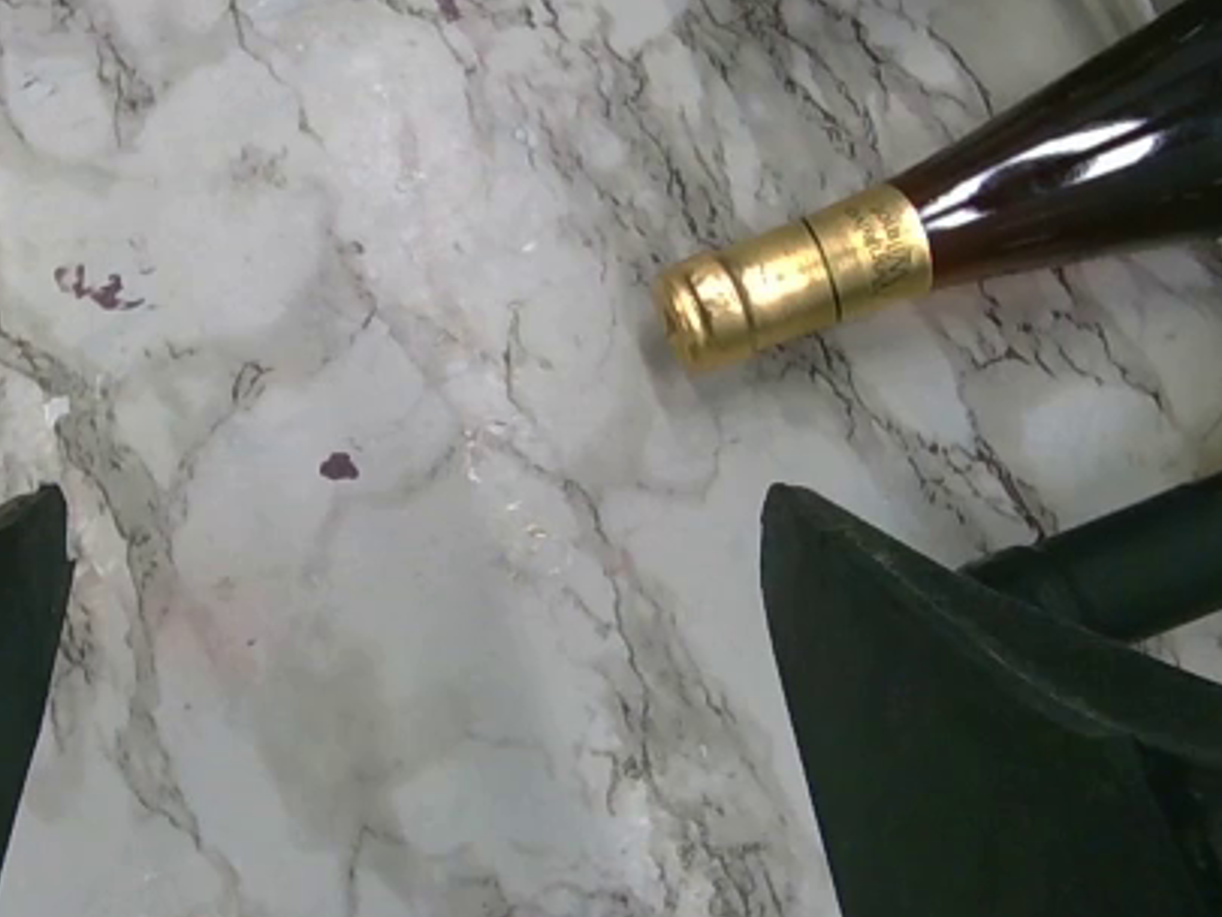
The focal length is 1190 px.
Input: How long is the gold cap located at (804,276) please in meters?
Output: about 0.066 m
Input: How wide do my fingers need to spread to hold the gold cap located at (804,276) in meters?
Output: about 0.026 m
